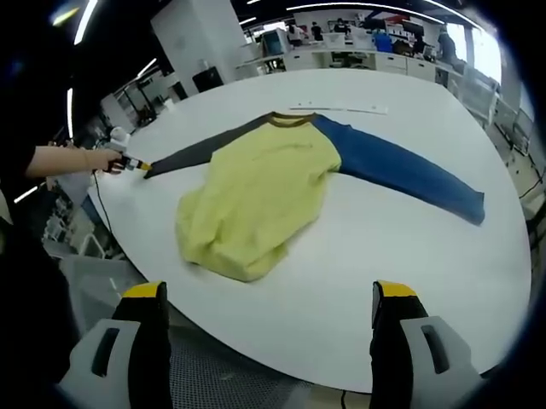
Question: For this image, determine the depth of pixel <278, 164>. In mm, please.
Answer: That's 334 millimetres.

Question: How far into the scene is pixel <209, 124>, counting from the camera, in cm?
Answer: The camera is 59.8 centimetres from pixel <209, 124>.

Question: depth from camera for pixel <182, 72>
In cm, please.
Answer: About 227.8 centimetres from the camera.

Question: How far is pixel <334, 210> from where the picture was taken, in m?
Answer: About 0.251 metres.

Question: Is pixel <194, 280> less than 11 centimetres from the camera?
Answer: No.

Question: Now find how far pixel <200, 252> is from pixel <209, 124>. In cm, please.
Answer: They're about 52.4 centimetres apart.

